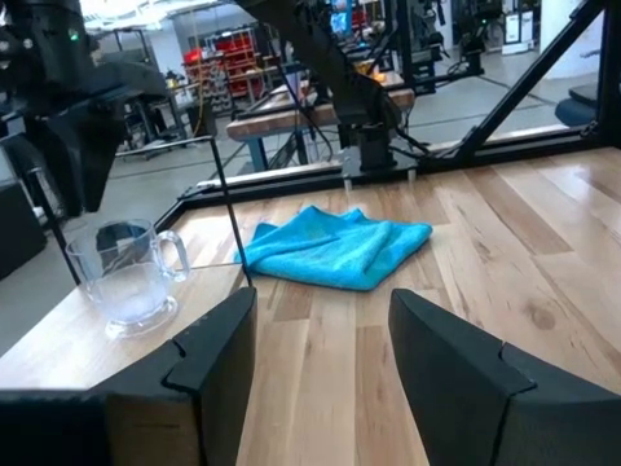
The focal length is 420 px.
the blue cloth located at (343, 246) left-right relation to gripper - Right
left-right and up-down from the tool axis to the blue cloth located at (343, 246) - Right: 0.051 metres, then down: 0.132 metres
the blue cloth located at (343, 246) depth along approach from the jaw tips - 0.382 metres
